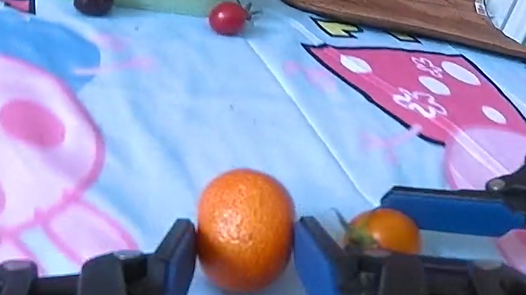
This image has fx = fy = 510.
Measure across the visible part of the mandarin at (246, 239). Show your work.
Actual span ≈ 3.9 cm
Opposite edges: (246, 169), (246, 293)
Apparent span = 293 - 169 = 124 px
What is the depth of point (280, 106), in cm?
28.9
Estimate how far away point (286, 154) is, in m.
0.252
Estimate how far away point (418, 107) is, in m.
0.341
